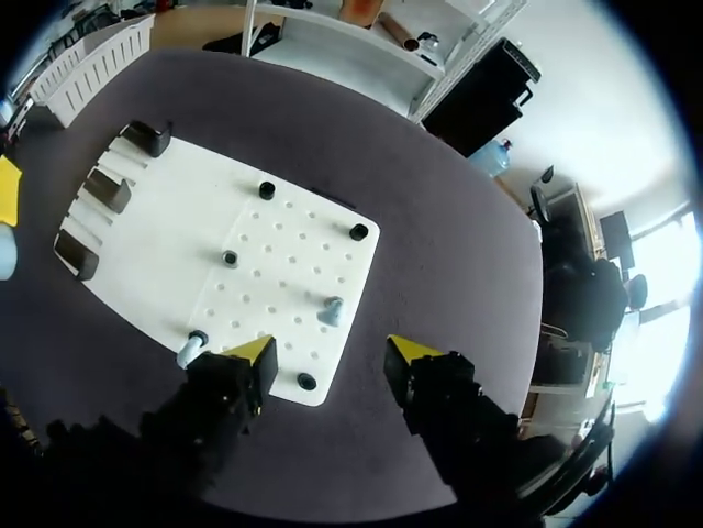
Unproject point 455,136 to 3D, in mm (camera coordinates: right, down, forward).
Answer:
(762, -777, 1227)

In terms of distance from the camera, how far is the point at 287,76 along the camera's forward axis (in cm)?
23.3

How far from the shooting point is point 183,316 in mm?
134

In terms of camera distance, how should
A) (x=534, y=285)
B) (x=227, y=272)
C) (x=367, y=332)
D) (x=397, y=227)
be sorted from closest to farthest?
(x=227, y=272), (x=367, y=332), (x=397, y=227), (x=534, y=285)

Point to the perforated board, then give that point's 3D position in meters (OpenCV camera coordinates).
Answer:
(166, 231), at (-0.132, -0.019, 0.143)

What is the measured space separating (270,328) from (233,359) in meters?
0.076

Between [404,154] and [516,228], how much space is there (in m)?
0.243

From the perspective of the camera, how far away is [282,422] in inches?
5.56

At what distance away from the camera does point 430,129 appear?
129.3cm

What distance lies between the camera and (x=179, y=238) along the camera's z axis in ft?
0.478

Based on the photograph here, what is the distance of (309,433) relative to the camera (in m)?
0.144

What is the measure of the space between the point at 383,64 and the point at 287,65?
0.685 meters

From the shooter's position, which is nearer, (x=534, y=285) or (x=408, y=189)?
(x=408, y=189)

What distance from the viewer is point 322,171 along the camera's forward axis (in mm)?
208

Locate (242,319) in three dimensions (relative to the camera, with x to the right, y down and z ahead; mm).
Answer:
(-67, 44, 148)

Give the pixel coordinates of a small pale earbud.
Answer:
(331,311)

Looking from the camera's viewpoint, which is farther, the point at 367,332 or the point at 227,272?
the point at 367,332

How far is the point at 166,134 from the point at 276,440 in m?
0.260

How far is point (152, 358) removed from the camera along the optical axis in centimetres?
12.1
